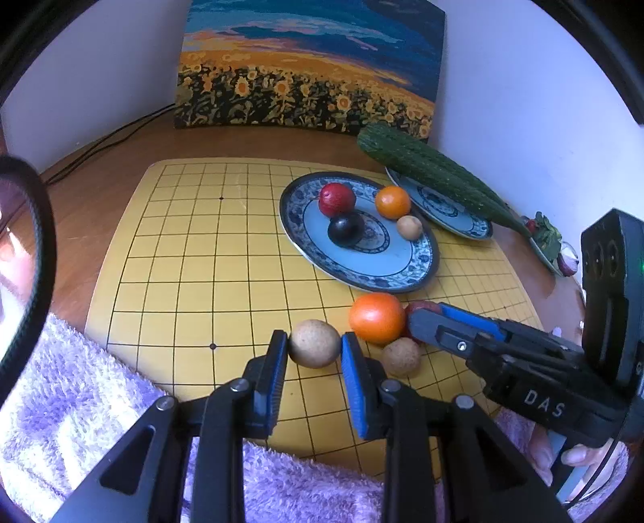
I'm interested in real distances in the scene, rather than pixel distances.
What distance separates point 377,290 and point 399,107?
1.387ft

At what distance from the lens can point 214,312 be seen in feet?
0.469

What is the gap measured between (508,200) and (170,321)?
2.286 ft

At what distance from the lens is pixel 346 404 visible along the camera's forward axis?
127 millimetres

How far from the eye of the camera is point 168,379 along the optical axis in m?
0.111

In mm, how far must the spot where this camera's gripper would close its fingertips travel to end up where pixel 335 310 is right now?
39

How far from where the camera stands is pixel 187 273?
0.153 m

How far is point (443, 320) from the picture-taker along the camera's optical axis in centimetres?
12.5

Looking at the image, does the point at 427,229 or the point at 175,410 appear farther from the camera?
the point at 427,229

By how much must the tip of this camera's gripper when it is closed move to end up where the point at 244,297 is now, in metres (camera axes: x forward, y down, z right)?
(0.024, -0.020, -0.043)

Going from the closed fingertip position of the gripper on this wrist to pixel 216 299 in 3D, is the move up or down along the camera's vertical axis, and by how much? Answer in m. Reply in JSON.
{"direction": "up", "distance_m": 0.018}

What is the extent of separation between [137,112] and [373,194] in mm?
419

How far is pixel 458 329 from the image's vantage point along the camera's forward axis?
0.117 m

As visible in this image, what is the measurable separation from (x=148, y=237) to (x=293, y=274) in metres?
0.120

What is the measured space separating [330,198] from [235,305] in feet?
0.368

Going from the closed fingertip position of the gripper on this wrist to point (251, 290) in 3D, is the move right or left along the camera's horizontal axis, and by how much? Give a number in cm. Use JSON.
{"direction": "left", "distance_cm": 3.9}

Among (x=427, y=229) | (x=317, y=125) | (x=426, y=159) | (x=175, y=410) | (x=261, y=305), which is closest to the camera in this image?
(x=175, y=410)

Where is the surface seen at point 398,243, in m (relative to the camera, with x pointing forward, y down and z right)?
(0.217, -0.029, 0.081)

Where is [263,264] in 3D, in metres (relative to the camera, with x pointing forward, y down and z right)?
(0.173, -0.007, -0.034)

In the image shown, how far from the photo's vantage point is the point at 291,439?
0.109 m

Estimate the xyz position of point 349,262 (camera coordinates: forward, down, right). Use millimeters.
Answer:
(188, -9, 30)

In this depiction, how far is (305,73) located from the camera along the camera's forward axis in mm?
302

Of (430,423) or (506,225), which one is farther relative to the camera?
(506,225)

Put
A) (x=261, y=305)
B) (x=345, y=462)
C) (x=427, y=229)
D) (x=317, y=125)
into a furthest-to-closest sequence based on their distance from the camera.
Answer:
(x=317, y=125) > (x=427, y=229) > (x=261, y=305) > (x=345, y=462)

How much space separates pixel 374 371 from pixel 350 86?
444 mm

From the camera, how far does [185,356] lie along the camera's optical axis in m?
0.122

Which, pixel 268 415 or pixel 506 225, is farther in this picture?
pixel 506 225
